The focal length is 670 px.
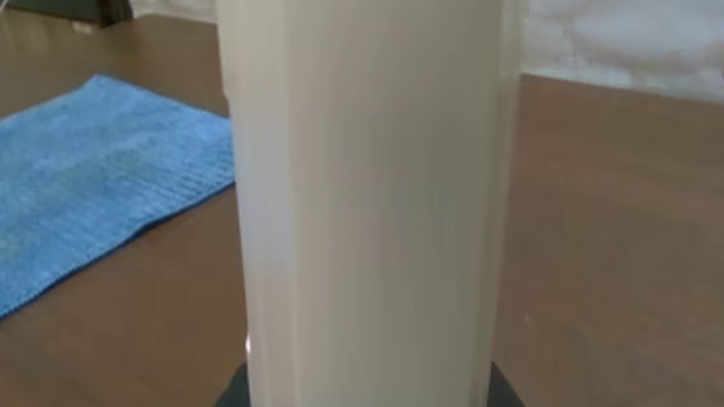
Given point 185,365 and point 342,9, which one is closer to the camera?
point 342,9

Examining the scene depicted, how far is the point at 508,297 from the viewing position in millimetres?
325

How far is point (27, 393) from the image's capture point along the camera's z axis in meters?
0.312

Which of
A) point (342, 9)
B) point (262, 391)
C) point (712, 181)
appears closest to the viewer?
point (342, 9)

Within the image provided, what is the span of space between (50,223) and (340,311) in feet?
1.413

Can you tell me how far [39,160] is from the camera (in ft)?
1.729

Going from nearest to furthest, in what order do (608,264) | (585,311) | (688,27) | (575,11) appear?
(585,311), (608,264), (688,27), (575,11)

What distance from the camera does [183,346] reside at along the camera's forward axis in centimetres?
32.7

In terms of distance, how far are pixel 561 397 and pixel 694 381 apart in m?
0.053

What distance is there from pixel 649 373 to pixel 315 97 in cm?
26.6

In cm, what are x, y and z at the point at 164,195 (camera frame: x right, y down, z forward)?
(-13.2, -0.6, 44.9)

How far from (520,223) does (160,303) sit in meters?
0.200

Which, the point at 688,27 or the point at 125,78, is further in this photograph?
the point at 125,78

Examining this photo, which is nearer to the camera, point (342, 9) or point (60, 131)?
point (342, 9)

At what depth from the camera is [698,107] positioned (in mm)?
460

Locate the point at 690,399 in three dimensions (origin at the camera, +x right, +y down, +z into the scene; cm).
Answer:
(12.7, 7.5, 26.2)

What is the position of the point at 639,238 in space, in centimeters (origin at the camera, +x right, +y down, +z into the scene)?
(14.5, 1.8, 35.1)

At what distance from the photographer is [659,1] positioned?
17.96 inches

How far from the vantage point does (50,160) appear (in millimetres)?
524

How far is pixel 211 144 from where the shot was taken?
0.504 meters

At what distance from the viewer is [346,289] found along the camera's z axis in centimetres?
5.7

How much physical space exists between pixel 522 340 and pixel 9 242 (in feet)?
1.056
